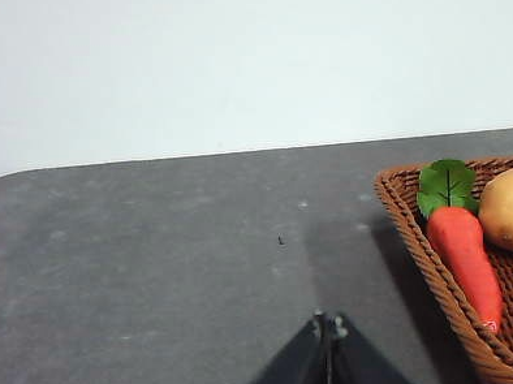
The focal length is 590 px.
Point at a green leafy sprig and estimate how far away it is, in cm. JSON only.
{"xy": [448, 181], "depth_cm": 48.4}
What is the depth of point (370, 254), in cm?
50.3
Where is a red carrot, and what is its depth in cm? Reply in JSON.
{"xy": [465, 265], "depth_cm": 39.3}
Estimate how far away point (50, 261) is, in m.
0.518
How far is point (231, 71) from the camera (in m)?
0.742
